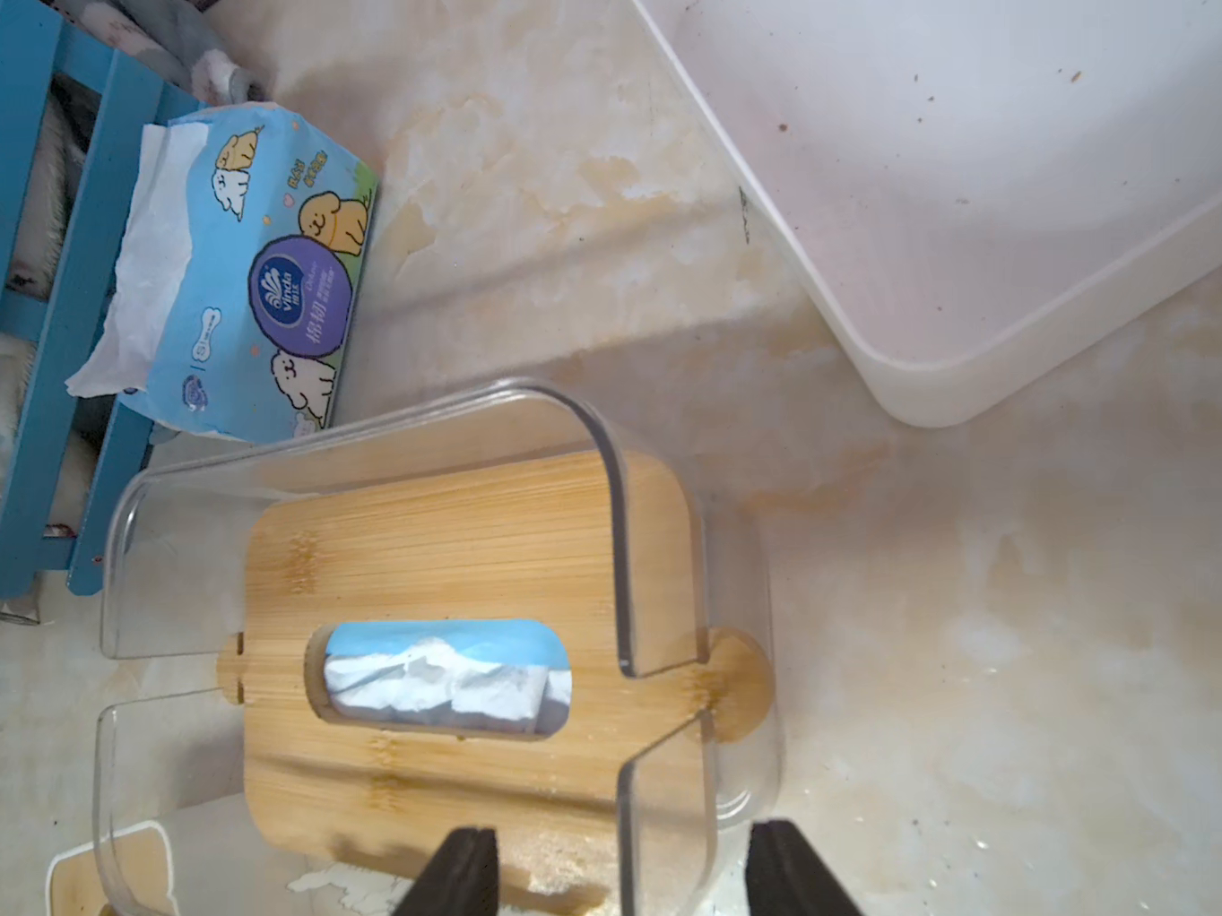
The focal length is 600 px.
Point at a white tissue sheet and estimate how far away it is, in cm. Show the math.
Location: (156, 233)
Opposite edges: (106, 394), (188, 124)
Size in the image = sqrt((188 - 106)^2 + (394 - 124)^2) = 282 px
Physical size ≈ 12.6 cm
Distance from the camera = focal length * physical size / size in the image = 600 * 12.6 / 282 = 26.8 cm
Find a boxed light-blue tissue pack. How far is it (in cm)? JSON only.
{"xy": [252, 207], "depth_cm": 25.9}
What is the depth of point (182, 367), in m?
0.267
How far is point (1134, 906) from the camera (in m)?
0.148
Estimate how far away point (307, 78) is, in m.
0.341
